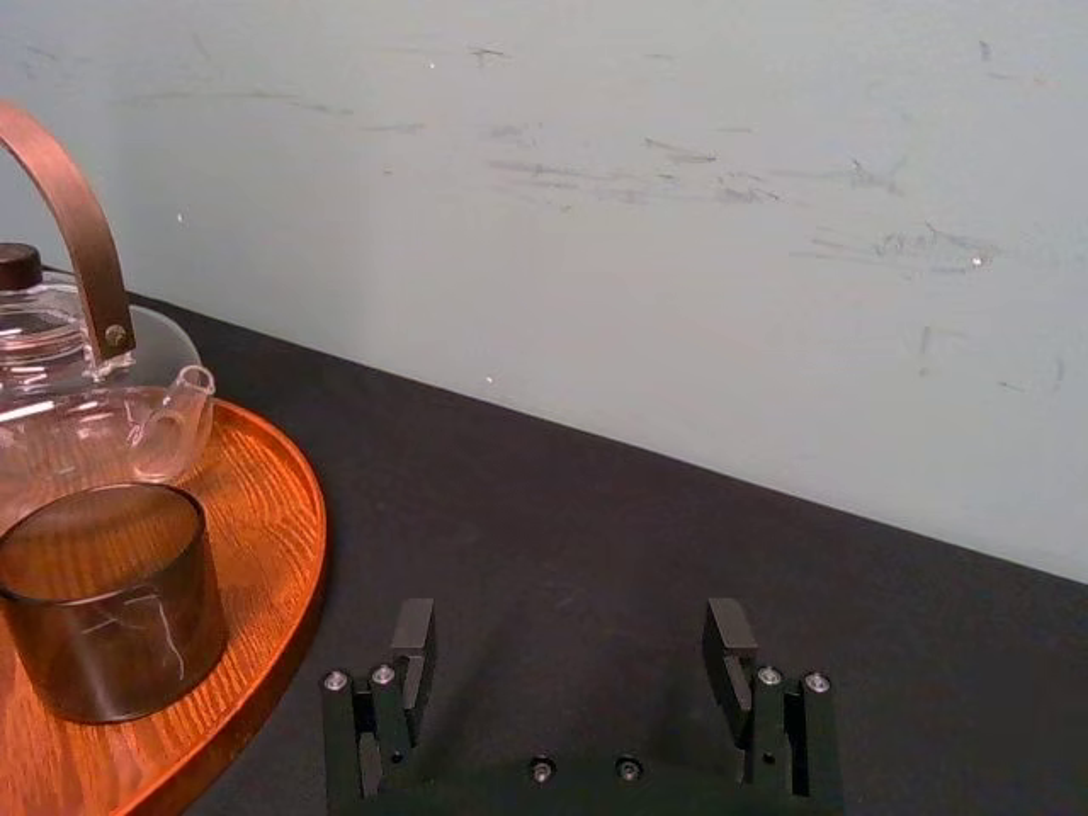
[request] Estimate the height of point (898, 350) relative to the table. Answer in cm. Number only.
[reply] 9.7
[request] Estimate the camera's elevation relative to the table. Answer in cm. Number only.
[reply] 22.5
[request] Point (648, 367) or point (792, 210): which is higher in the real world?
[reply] point (792, 210)
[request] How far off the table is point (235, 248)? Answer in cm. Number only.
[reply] 6.5
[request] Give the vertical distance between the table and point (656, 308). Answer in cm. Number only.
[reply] 9.1
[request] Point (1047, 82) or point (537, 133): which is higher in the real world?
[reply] point (1047, 82)
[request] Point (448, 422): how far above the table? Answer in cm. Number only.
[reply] 0.0
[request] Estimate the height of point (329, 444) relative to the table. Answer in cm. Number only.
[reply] 0.0
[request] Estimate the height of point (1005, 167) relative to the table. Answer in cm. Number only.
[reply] 19.3
